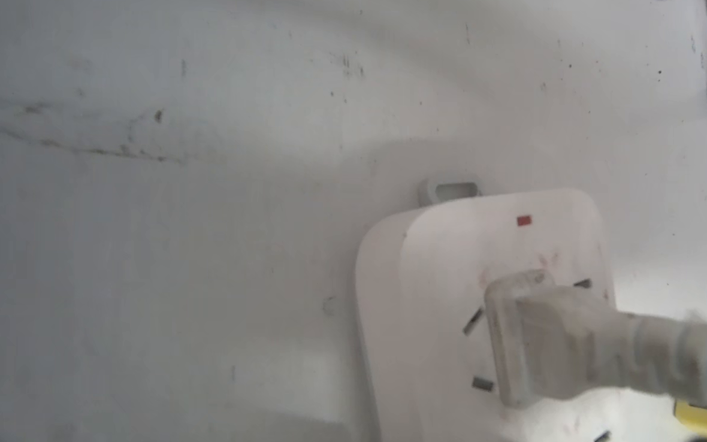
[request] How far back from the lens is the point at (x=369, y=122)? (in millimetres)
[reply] 116 millimetres
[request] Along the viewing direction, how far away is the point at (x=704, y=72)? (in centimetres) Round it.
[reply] 23 centimetres
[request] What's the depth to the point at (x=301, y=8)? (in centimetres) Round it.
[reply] 11 centimetres
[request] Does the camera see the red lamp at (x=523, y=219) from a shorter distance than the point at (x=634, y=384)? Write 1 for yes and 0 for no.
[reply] 0
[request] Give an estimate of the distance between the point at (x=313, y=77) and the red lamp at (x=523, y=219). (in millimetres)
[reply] 67 millimetres
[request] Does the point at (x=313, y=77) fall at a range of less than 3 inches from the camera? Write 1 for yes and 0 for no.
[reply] 0
